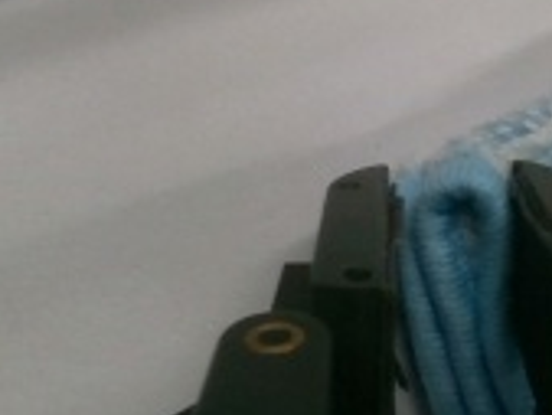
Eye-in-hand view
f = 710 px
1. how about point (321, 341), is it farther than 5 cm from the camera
Yep
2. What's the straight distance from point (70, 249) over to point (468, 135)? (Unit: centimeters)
~6.8 cm
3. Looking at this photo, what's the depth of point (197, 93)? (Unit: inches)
Maybe 4.8 in.
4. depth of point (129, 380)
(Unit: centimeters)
Its depth is about 10.7 cm.
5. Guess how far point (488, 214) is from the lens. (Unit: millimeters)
Around 91 mm.
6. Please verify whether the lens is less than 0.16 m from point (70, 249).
Yep
